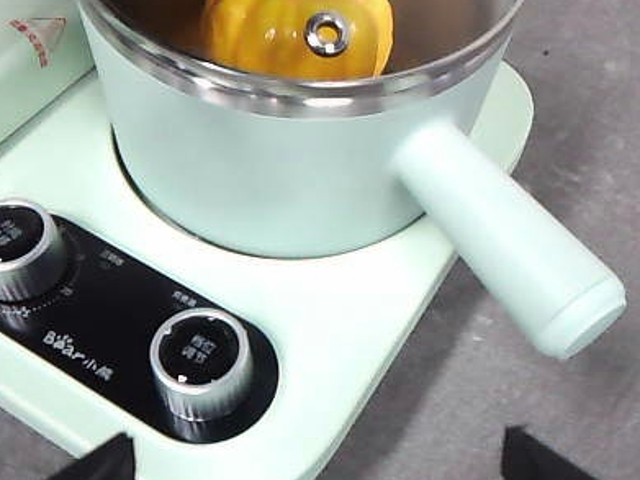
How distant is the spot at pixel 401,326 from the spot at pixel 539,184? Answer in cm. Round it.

16

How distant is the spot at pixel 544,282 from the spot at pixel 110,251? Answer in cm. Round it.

16

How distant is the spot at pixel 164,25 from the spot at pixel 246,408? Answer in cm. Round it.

17

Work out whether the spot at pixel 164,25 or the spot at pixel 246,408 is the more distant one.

spot at pixel 164,25

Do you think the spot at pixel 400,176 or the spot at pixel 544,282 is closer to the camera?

spot at pixel 544,282

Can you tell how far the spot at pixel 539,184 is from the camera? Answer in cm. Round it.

39

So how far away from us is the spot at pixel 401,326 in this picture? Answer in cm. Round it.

27

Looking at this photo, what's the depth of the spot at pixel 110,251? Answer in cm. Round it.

29

